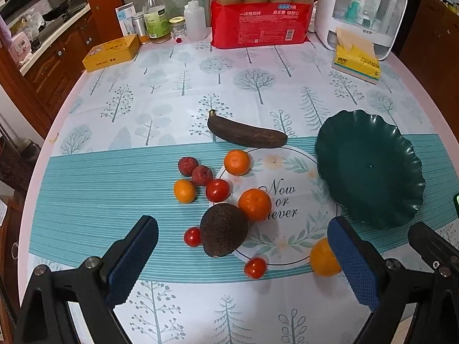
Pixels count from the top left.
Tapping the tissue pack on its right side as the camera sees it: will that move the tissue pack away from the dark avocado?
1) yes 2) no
2
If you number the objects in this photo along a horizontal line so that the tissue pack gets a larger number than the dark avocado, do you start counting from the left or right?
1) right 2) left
2
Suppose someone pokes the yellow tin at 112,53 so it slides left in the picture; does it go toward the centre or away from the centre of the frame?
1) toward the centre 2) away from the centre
2
